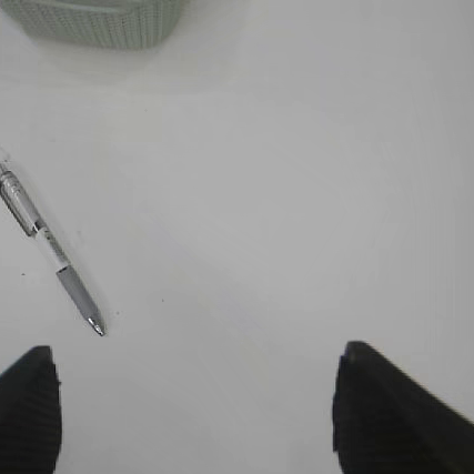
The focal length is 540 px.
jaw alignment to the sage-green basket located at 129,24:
4 cm to the left, then 6 cm up
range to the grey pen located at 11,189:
40 cm
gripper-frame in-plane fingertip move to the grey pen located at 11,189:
13 cm to the left, then 5 cm down
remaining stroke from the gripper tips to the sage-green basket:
30 cm
